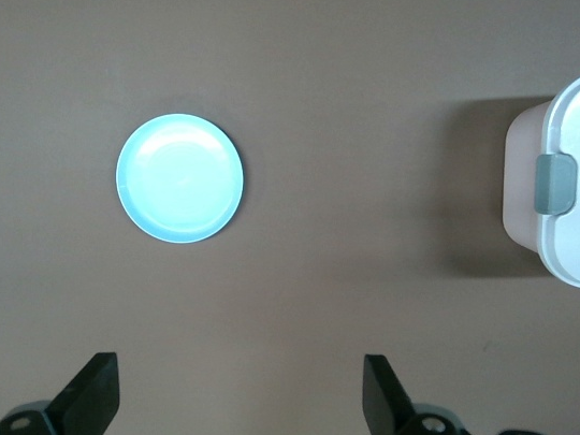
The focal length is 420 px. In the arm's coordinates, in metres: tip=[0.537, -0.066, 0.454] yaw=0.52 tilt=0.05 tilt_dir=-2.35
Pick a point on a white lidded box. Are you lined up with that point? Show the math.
White lidded box: at (575, 183)
Where the gripper would land: (274, 231)
Error right in the image ≈ 0.326 m
Error up in the image ≈ 0.066 m
Image right, in the arm's axes = (cos(yaw), sin(yaw)) = (cos(0.52), sin(0.52)) = (0.868, 0.497)
Image up, in the arm's axes = (-sin(yaw), cos(yaw)) = (-0.497, 0.868)
Move = error right · image right + error up · image up = 0.326 · (0.868, 0.497) + 0.066 · (-0.497, 0.868) = (0.250, 0.219) m
New position = tip + move = (0.537, -0.066) + (0.250, 0.219) = (0.787, 0.153) m
Length of the move = √(0.250² + 0.219²) = 0.332 m
Lined up (within 0.02 m)? 0.332 ≥ 0.02, so no
